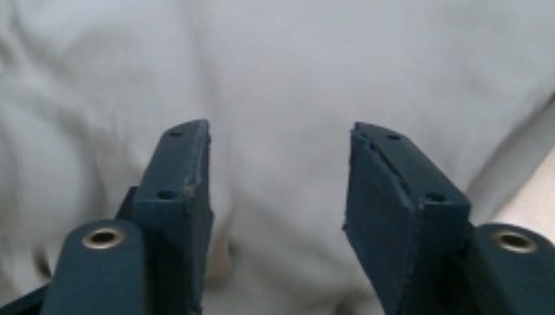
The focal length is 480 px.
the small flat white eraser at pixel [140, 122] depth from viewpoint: not in view
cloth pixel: [305, 14]
